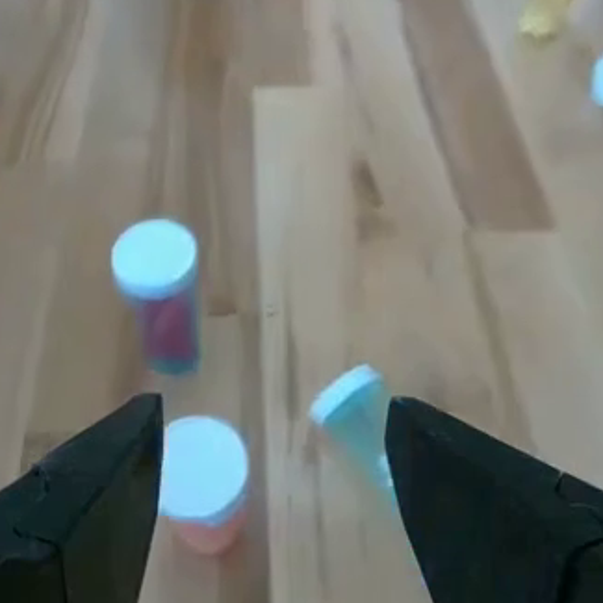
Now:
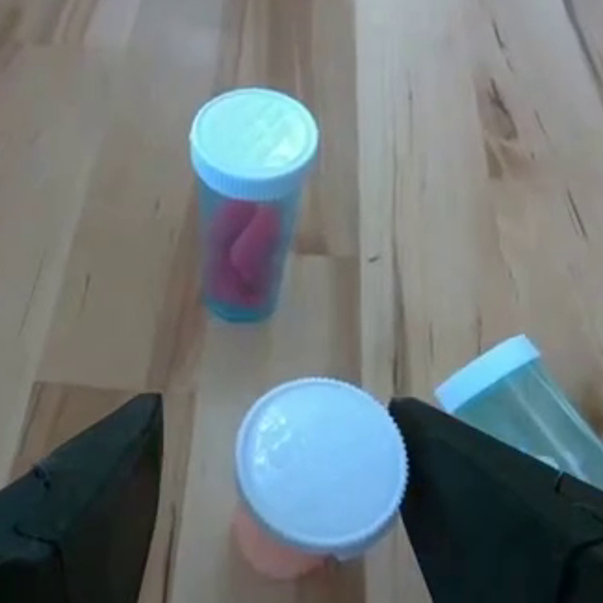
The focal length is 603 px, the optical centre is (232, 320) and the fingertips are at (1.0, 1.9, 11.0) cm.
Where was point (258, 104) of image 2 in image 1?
[157, 233]
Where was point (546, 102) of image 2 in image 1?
[405, 175]
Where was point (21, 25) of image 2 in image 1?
out of view
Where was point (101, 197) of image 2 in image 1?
[66, 282]
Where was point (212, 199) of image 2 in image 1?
[133, 300]
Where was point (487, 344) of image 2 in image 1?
[341, 373]
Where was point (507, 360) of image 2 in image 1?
[353, 384]
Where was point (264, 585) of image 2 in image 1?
[197, 561]
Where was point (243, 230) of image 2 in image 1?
[159, 316]
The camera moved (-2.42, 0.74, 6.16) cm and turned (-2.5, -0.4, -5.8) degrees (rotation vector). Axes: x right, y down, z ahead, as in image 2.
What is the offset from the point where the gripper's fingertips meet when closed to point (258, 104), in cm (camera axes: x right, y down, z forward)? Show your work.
Same point in image 1: (157, 233)
Lens distortion: small
Without the rotation = (157, 233) rotated by (2.5, 0.4, 5.8) degrees = (171, 199)
Parallax in y = 199 - 104 = 95 px
Pixels from centre = 199 - 320 = -121 px
Depth = (focal length × move down - pixels from centre × move ahead) / parallax = (603 × 0.74 - (-121) × 6.16) / 95 = (446.22 - (-745.36)) / 95 = 1191.58 / 95 = 12.5 cm
Right of the camera = (x - centre x) × depth / focal length = (258 - 232) × 12.5 / 603 = 0.5 cm
Down from the camera = (y - centre y) × depth / focal length = (104 - 320) × 12.5 / 603 = -4.5 cm
Offset = (right, down, depth) - fingertips = (0.5, -4.5, 12.5) - (1.0, 1.9, 11.0) = (-0.5, -6.4, 1.5) cm
Is that point where the fingertips would close? no
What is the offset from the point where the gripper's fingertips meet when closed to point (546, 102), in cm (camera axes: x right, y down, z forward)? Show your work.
Same point in image 1: (405, 175)
Lens distortion: small
Without the rotation = (405, 175) rotated by (2.5, 0.4, 5.8) degrees = (427, 165)
Parallax in x = 427 - 546 = -119 px
Pixels from centre = 427 - 232 = 195 px
Depth = (focal length × move right - pixels from centre × move ahead) / parallax = (603 × (-2.42) - 195 × 6.16) / (-119) = (-1459.26 - 1201.2) / (-119) = -2660.46 / (-119) = 22.4 cm
Right of the camera ≈ 11.8 cm
Down from the camera ≈ -8.2 cm
Offset = (right, down, depth) - fingertips = (11.8, -8.2, 22.4) - (1.0, 1.9, 11.0) = (10.8, -10.1, 11.4) cm
Is that point where the fingertips would close? no
